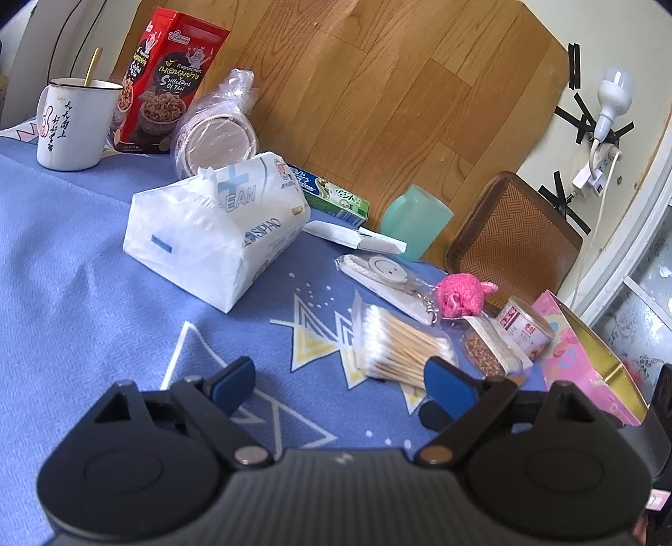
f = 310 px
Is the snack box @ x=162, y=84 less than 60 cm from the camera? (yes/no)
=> yes
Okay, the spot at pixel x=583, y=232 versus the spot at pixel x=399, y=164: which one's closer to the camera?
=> the spot at pixel x=399, y=164
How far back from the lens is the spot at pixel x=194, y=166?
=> 27.7 cm
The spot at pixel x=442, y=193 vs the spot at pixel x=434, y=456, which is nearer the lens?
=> the spot at pixel x=434, y=456
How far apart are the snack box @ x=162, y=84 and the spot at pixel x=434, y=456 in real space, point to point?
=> 40.4 cm
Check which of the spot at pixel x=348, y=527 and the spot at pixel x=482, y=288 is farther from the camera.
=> the spot at pixel x=482, y=288
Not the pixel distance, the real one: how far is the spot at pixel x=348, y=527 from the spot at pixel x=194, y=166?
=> 32.7 cm
